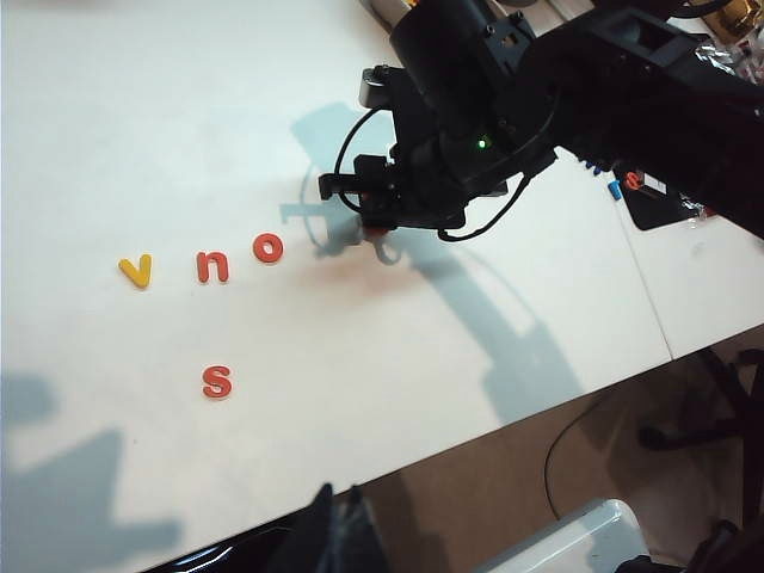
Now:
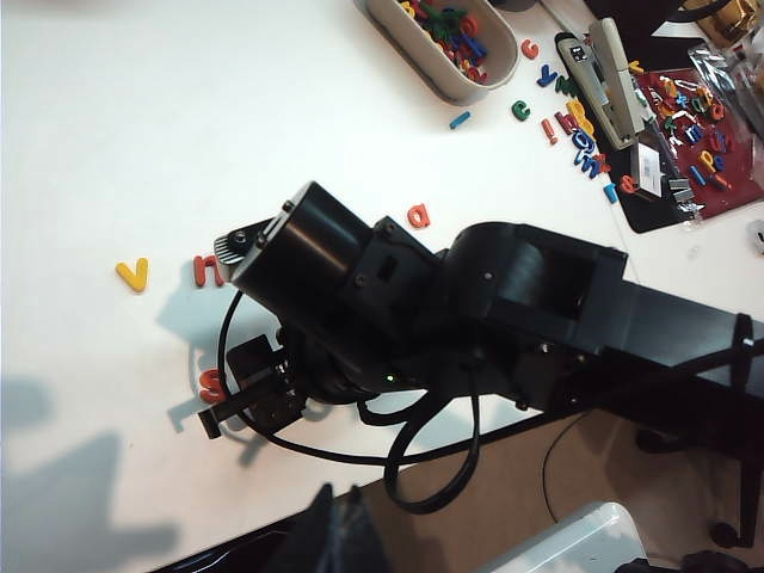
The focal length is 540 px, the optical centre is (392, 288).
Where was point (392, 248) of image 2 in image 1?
moved
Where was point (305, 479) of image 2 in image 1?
[306, 476]
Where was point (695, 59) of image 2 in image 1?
[700, 55]
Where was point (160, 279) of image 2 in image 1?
[164, 275]
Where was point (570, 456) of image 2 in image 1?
[572, 454]
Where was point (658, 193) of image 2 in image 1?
[662, 191]
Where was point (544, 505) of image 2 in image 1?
[547, 503]
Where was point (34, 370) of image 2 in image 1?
[36, 367]
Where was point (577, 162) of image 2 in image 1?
hidden
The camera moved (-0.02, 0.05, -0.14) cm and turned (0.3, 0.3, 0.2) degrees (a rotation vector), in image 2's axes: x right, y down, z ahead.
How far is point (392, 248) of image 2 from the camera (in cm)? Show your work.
Same point in image 1: it moved, so can't triangulate
Depth by eye ≈ 23.8 cm
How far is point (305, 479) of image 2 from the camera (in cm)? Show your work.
Same point in image 1: (306, 476)
Lens distortion: small
With the camera's turn undone = (306, 476) rotated by (-0.3, -0.3, -0.2) degrees = (304, 480)
Shift in x = 304 − 305 = -1 px, too small to triangulate
Depth by eye ≈ 42.1 cm
